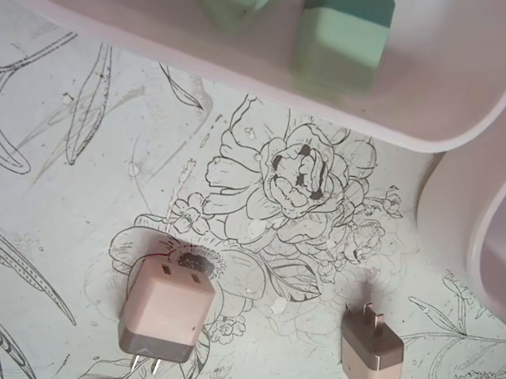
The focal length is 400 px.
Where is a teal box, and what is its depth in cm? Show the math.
Location: (347, 14)
Opposite edges: (298, 28), (382, 53)
Size in pixels = sqrt((382 - 298)^2 + (53 - 28)^2) = 88 px
Physical size ≈ 4.5 cm
Distance from the camera = focal length * physical size / size in pixels = 400 * 4.5 / 88 = 20.5 cm
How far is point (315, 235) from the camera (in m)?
0.265
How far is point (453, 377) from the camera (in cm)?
35.9
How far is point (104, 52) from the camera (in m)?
0.193
